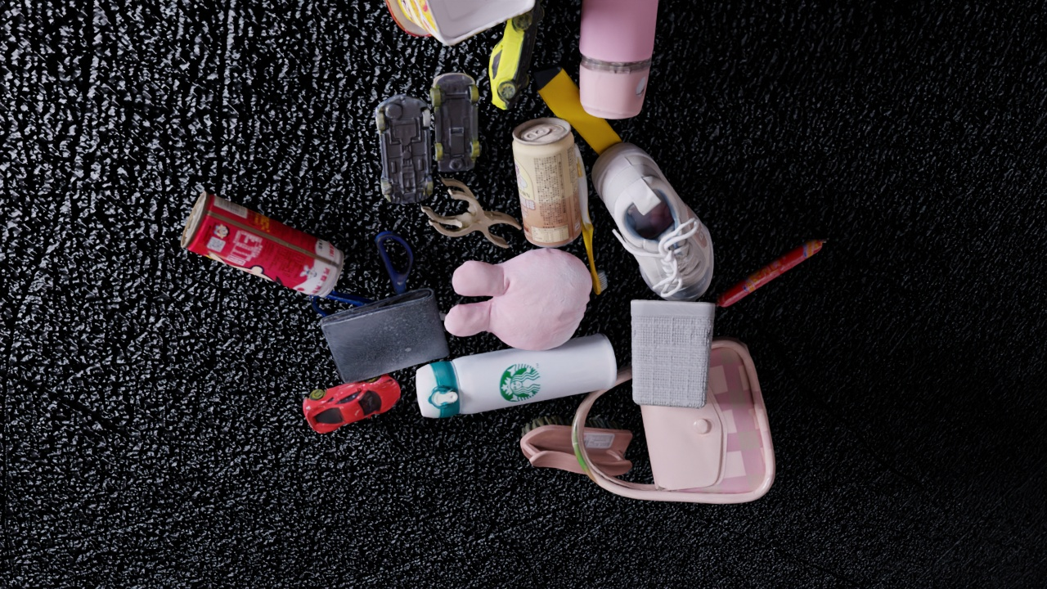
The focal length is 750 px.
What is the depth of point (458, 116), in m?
0.661
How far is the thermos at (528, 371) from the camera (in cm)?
84.7
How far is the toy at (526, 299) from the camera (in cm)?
80.0
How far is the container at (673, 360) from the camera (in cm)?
83.8
